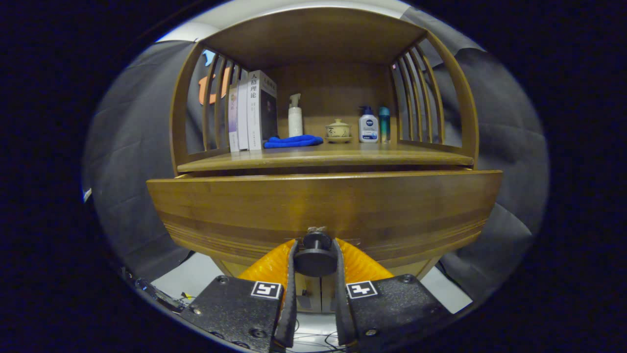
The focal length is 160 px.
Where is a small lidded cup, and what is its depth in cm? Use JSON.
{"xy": [338, 130], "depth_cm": 43.9}
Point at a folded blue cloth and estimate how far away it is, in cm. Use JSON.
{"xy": [293, 141], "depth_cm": 38.9}
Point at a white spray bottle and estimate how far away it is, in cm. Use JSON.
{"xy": [295, 116], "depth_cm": 46.7}
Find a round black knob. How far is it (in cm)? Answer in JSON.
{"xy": [315, 255], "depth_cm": 11.2}
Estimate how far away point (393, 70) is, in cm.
41.1
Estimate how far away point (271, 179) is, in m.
0.15
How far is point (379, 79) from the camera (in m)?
0.47
